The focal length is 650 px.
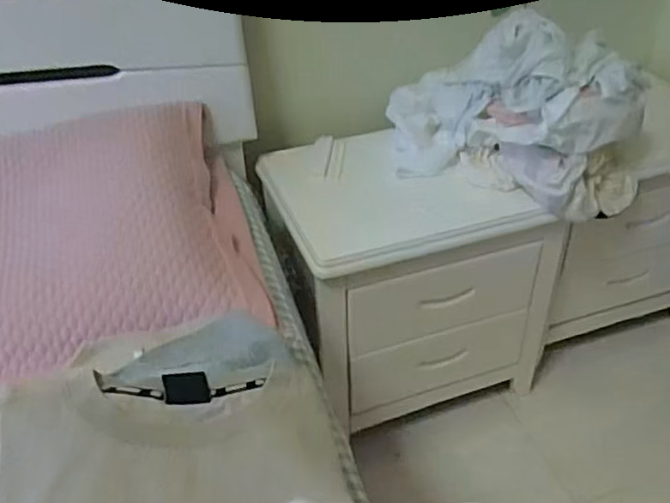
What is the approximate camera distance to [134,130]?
974 mm

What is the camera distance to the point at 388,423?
137.3 cm

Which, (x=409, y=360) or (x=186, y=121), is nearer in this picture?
(x=186, y=121)

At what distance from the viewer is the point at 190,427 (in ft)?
1.85

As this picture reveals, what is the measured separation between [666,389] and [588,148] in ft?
2.59

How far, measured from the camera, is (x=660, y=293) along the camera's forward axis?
1525mm

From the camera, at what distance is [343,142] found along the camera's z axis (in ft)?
4.29

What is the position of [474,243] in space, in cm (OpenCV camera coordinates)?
(23.3, -1.4, 108.4)

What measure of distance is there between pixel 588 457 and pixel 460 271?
2.250 feet

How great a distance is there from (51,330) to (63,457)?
292mm

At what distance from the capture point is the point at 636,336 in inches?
61.03

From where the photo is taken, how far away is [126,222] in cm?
86.5

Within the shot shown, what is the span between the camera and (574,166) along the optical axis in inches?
41.99

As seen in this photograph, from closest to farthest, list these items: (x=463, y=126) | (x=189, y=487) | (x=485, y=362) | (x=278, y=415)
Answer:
(x=189, y=487) < (x=278, y=415) < (x=463, y=126) < (x=485, y=362)

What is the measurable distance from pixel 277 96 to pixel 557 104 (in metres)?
0.59

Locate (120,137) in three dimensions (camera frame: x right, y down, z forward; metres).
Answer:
(-0.314, -0.167, 0.965)

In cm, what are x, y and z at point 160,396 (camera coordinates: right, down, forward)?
(-15.4, 12.8, 58.3)

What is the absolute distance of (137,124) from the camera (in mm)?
985

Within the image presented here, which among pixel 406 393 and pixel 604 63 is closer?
pixel 604 63

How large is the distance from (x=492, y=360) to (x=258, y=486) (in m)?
0.86

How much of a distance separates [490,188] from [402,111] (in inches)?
9.64

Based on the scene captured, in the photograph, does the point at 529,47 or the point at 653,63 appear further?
the point at 653,63

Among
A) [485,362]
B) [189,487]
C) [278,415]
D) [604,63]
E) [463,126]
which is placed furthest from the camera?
[485,362]
